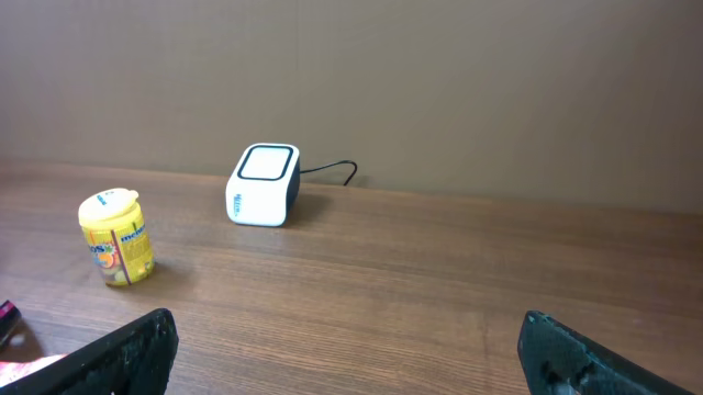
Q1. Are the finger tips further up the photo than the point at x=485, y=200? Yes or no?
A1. No

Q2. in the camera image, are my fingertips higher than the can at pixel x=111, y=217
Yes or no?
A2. No

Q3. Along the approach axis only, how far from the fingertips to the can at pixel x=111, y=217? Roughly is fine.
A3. 0.25 m

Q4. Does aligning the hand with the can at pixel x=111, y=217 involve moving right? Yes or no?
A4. No

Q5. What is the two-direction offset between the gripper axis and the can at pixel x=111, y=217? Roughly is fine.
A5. Left by 0.24 m, down by 0.10 m

